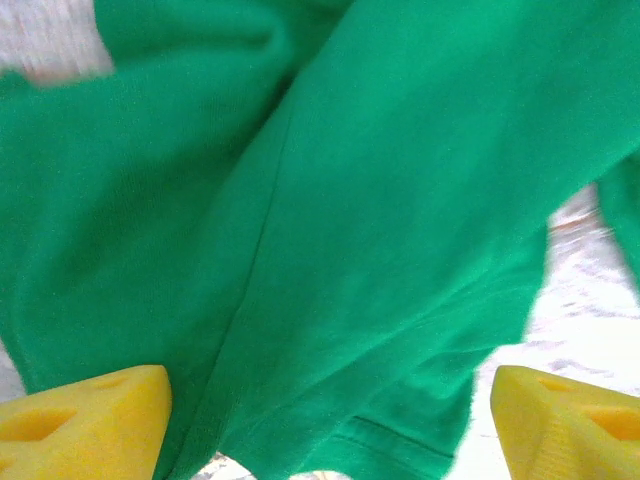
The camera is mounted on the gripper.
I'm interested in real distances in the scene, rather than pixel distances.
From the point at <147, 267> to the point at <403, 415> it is 9.8 cm.
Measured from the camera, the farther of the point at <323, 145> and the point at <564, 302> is the point at <564, 302>.
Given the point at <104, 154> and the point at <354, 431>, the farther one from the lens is the point at <354, 431>.
